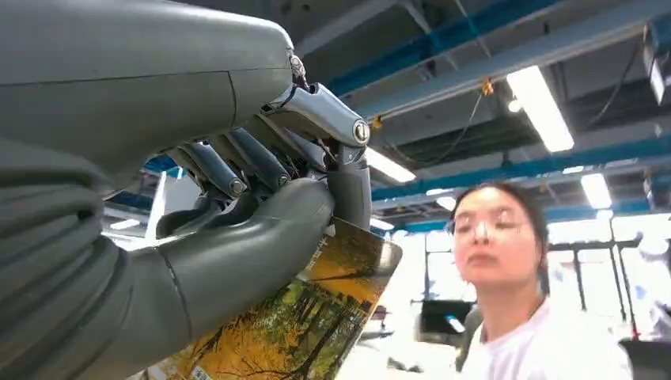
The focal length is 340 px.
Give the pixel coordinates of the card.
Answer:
[305,317]

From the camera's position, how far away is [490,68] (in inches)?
86.65

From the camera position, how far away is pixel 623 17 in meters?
1.778

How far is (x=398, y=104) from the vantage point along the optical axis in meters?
2.598

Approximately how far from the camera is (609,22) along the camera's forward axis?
5.949 ft

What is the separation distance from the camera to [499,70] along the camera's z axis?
2151 mm
